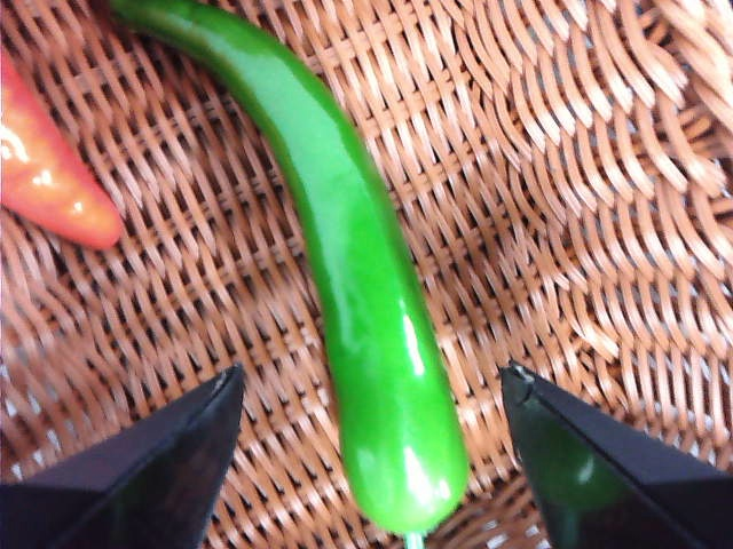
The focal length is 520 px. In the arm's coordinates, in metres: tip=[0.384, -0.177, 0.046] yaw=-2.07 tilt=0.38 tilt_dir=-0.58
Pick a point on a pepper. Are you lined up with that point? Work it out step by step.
Pepper: at (367, 342)
Where the gripper would land: (374, 380)
Error right in the picture ≈ -0.001 m
Error up in the picture ≈ 0.011 m
Picture right, in the arm's axes = (cos(yaw), sin(yaw)) = (cos(-2.07), sin(-2.07)) = (-0.479, -0.878)
Picture up, in the arm's axes = (-sin(yaw), cos(yaw)) = (0.878, -0.479)
Move = error right · picture right + error up · picture up = -0.001 · (-0.479, -0.878) + 0.011 · (0.878, -0.479) = (0.010, -0.004) m
Target = tip + move = (0.384, -0.177) + (0.010, -0.004) = (0.394, -0.181) m
Distance to move = √(0.010² + (-0.004)²) = 0.011 m
Lined up (within 0.02 m)? 0.011 < 0.02, so yes
